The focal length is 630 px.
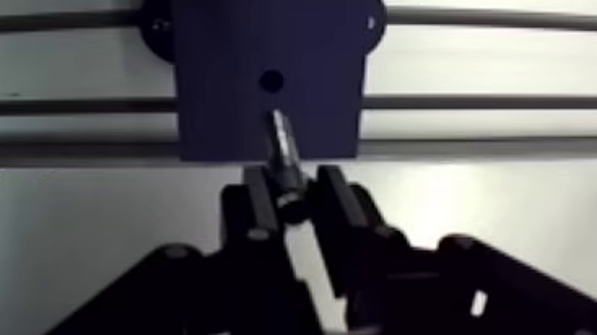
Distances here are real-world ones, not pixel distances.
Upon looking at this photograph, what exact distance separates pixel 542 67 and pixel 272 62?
176 millimetres

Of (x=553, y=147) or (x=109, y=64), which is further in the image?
(x=553, y=147)

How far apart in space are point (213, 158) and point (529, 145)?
0.659ft

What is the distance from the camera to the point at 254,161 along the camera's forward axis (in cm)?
25.8

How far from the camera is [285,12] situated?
223mm

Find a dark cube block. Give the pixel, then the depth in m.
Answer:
(265, 46), 0.230 m

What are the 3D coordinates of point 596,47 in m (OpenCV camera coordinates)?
(0.173, -0.064, 0.324)

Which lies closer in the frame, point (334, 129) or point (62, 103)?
point (334, 129)

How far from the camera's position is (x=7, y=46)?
29.0 centimetres

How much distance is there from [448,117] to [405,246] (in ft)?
0.714

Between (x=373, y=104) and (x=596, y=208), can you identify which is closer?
(x=373, y=104)

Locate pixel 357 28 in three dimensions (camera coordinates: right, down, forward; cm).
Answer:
(2.3, -5.2, 23.0)

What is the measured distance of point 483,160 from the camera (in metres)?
0.352

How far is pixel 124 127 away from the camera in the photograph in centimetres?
32.8

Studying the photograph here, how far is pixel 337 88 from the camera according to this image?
24.4 centimetres

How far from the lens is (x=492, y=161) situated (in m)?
0.353

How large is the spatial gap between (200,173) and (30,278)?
14.5 centimetres

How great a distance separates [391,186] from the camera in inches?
13.99
